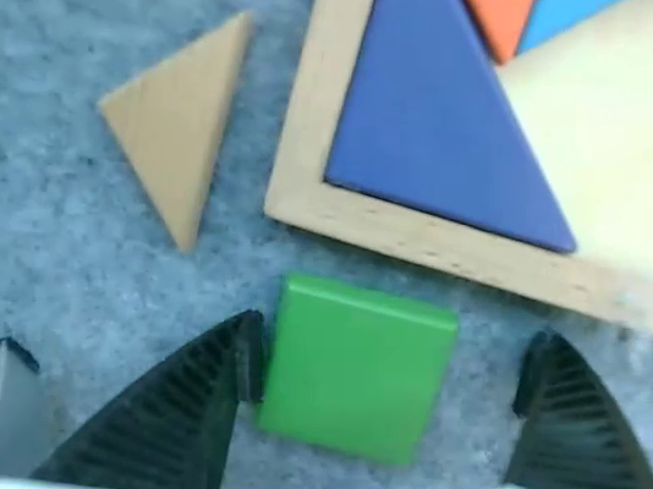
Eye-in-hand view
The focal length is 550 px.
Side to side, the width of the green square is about 34 mm.
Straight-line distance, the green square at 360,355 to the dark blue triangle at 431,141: 44 mm.
